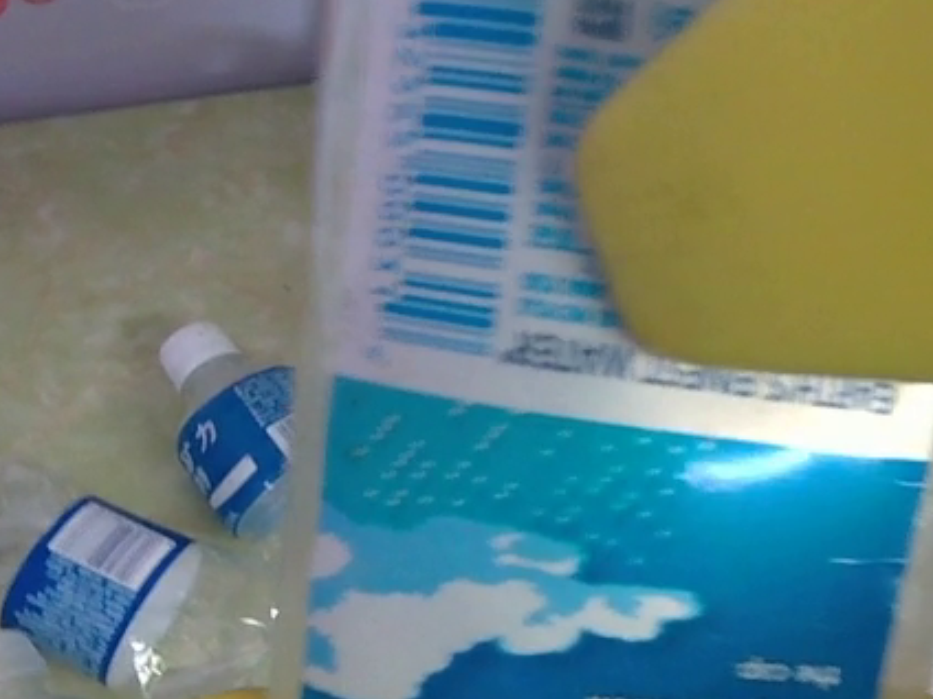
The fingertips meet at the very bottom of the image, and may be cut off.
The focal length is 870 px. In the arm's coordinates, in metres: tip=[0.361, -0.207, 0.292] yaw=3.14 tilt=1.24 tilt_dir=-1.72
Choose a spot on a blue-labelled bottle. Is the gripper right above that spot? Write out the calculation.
Blue-labelled bottle: at (236, 431)
Where the gripper would land: (566, 678)
Offset right in the picture ≈ -0.053 m
Offset up in the picture ≈ 0.171 m
Picture right, in the arm's axes = (cos(yaw), sin(yaw)) = (cos(3.14), sin(3.14)) = (-1.000, 0.002)
Picture up, in the arm's axes = (-sin(yaw), cos(yaw)) = (-0.002, -1.000)
Move = offset right × picture right + offset up × picture up = -0.053 × (-1.000, 0.002) + 0.171 × (-0.002, -1.000) = (0.053, -0.171) m
New position = tip + move = (0.361, -0.207) + (0.053, -0.171) = (0.414, -0.378) m
Distance to move = √(0.053² + (-0.171)²) = 0.179 m
Lined up (within 0.02 m)? 0.179 ≥ 0.02, so no
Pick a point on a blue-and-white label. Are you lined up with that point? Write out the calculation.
Blue-and-white label: at (95, 568)
Where the gripper would land: (566, 678)
Offset right in the picture ≈ -0.083 m
Offset up in the picture ≈ 0.105 m
Picture right, in the arm's axes = (cos(yaw), sin(yaw)) = (cos(3.14), sin(3.14)) = (-1.000, 0.002)
Picture up, in the arm's axes = (-sin(yaw), cos(yaw)) = (-0.002, -1.000)
Move = offset right × picture right + offset up × picture up = -0.083 × (-1.000, 0.002) + 0.105 × (-0.002, -1.000) = (0.083, -0.105) m
New position = tip + move = (0.361, -0.207) + (0.083, -0.105) = (0.444, -0.312) m
Distance to move = √(0.083² + (-0.105)²) = 0.134 m
Lined up (within 0.02 m)? 0.134 ≥ 0.02, so no
